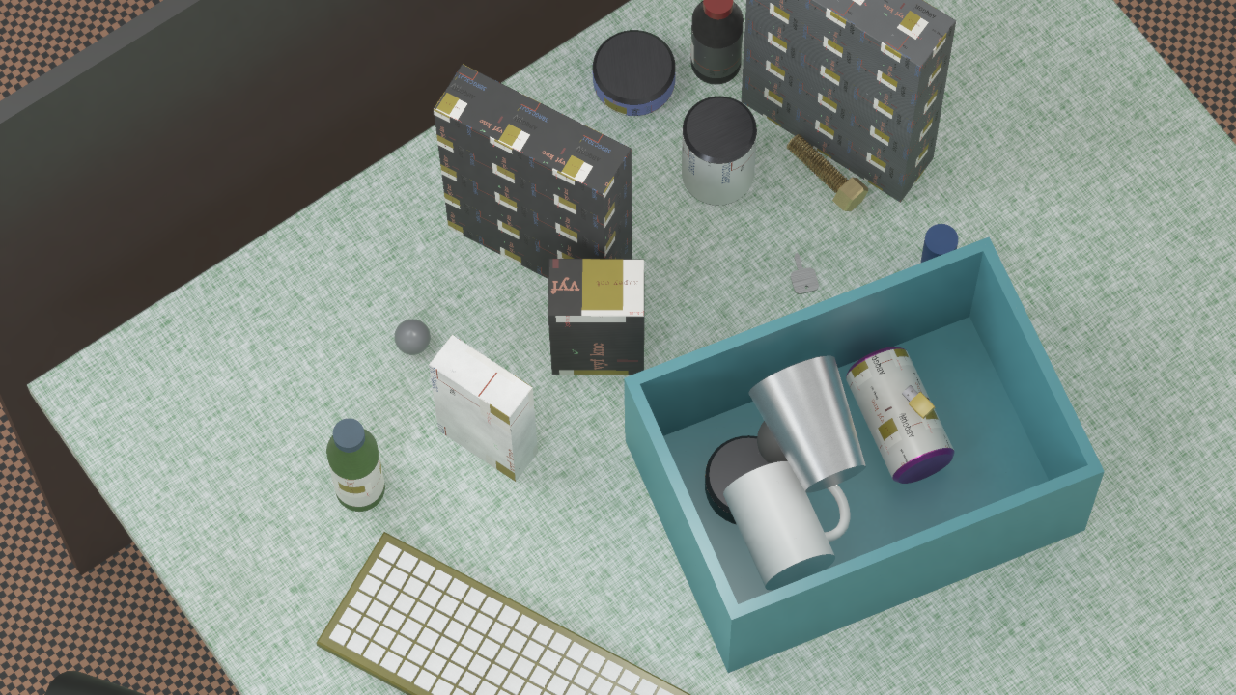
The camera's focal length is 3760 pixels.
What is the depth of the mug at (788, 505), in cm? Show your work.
Physical size ≈ 11.3 cm
Opposite edges: (770, 464), (818, 571)
Size in pixels = sqrt((818 - 770)^2 + (571 - 464)^2) = 117 px
Distance from the camera = focal length * physical size / size in pixels = 3760 * 11.3 / 117 = 363.1 cm
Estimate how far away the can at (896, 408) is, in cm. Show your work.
Physical size ≈ 13.3 cm
Opposite edges: (870, 353), (929, 476)
Size in pixels = sqrt((929 - 870)^2 + (476 - 353)^2) = 136 px
Distance from the camera = focal length * physical size / size in pixels = 3760 * 13.3 / 136 = 367.7 cm
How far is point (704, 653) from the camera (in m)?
3.640
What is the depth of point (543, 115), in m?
3.544
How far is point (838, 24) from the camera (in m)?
3.561
